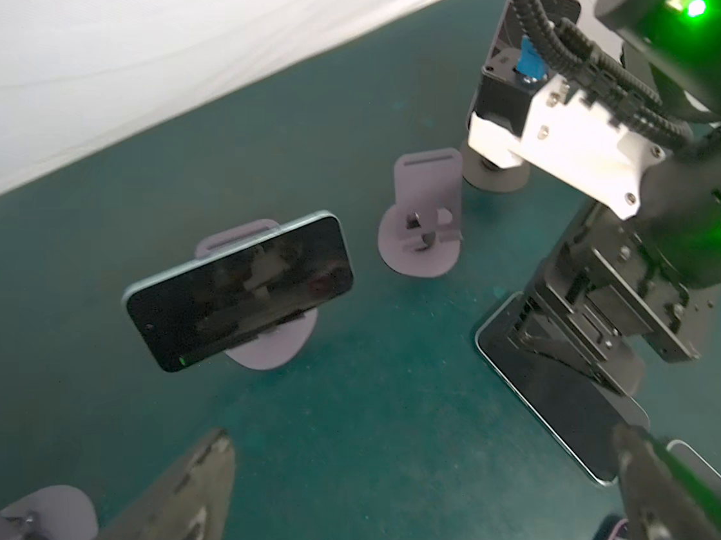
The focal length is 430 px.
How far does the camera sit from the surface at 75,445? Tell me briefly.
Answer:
Roughly 38.0 cm from the viewpoint.
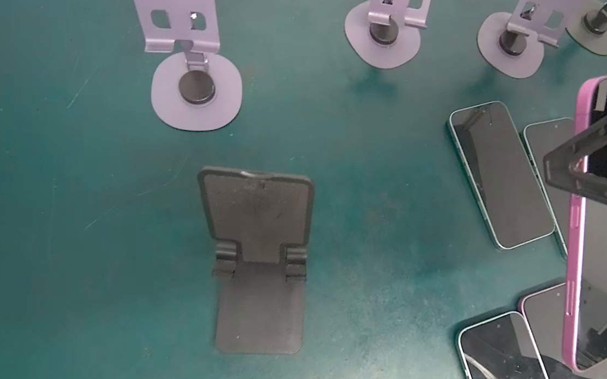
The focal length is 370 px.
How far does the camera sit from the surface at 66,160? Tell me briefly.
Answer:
Roughly 36.2 cm from the viewpoint.
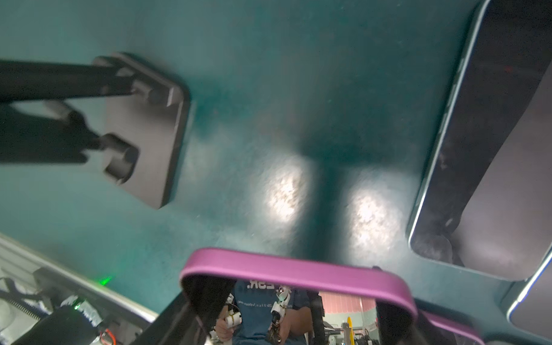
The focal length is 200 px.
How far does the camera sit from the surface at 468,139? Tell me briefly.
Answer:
Roughly 10.8 cm from the viewpoint.
